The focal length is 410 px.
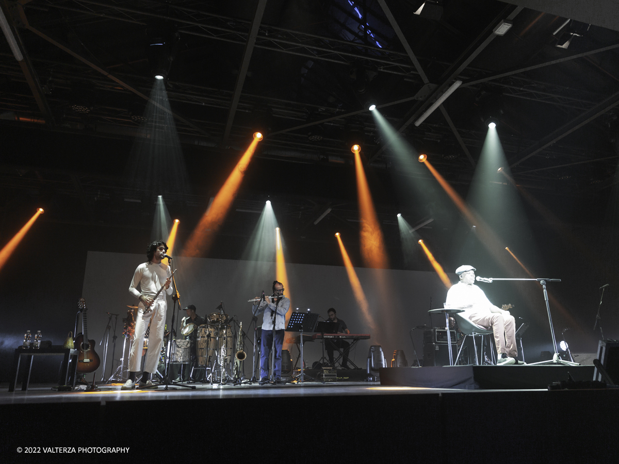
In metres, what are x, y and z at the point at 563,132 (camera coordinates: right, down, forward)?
(4.62, -1.81, 7.45)

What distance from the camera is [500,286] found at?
11219mm

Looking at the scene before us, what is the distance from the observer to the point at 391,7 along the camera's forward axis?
20.3ft

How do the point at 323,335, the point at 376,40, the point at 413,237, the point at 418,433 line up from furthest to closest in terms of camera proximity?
the point at 413,237 > the point at 323,335 > the point at 376,40 > the point at 418,433

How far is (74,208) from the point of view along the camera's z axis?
1085cm

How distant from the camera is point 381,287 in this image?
494 inches

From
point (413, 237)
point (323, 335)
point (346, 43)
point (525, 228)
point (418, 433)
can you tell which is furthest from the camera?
point (413, 237)

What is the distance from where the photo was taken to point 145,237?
37.8 feet

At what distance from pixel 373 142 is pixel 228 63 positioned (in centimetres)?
336

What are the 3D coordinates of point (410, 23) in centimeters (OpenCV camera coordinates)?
(157, -325, 638)

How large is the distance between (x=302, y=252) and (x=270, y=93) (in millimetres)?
6230

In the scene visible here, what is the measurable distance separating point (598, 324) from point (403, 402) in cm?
983

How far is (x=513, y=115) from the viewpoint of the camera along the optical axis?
8055 mm

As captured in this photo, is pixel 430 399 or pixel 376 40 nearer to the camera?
pixel 430 399

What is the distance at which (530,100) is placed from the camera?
7.75 meters

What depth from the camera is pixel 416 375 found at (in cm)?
454

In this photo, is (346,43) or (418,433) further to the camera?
(346,43)

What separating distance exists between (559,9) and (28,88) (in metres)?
7.67

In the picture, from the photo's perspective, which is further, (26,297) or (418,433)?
(26,297)

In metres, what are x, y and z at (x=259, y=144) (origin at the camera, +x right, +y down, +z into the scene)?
(-0.98, -1.72, 8.02)

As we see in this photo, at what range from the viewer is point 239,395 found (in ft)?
6.13

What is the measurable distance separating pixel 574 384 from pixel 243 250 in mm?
10231

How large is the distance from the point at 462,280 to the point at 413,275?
763 centimetres
